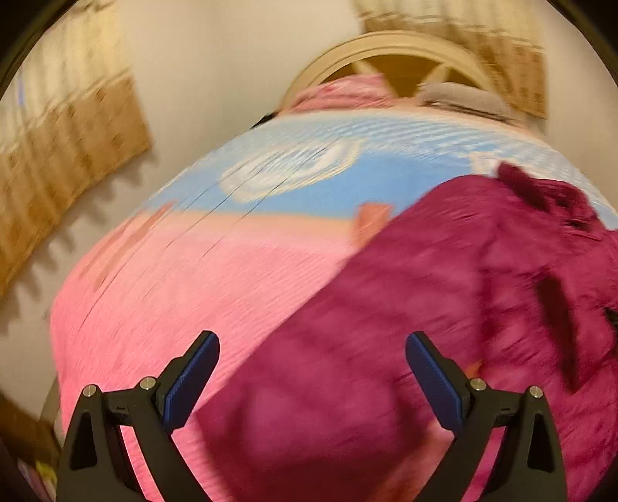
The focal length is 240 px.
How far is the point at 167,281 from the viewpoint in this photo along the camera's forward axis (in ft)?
0.943

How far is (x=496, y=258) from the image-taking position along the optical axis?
0.184 metres

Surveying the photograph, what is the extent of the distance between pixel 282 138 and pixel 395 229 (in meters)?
0.648

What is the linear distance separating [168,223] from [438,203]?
1.563 feet

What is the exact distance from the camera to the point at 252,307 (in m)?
0.237

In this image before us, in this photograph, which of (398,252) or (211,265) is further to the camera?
(211,265)

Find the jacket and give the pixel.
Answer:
(425, 309)

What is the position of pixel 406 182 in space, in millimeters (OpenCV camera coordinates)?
(166, -144, 370)

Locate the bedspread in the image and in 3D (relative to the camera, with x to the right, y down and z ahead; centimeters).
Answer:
(192, 278), at (-15.4, 1.6, 28.3)

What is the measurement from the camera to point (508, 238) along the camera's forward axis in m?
0.187

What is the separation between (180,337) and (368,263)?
0.696 feet

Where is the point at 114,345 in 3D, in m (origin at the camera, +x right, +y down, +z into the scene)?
(-0.255, 0.103, 0.218)

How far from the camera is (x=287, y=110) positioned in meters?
1.359

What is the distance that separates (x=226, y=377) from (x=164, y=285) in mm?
176

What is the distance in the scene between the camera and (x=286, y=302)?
237 millimetres

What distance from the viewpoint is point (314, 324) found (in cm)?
19.7

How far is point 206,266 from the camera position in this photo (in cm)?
29.8

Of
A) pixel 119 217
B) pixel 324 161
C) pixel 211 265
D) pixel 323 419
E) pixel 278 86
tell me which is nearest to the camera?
pixel 323 419

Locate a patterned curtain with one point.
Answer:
[65, 154]
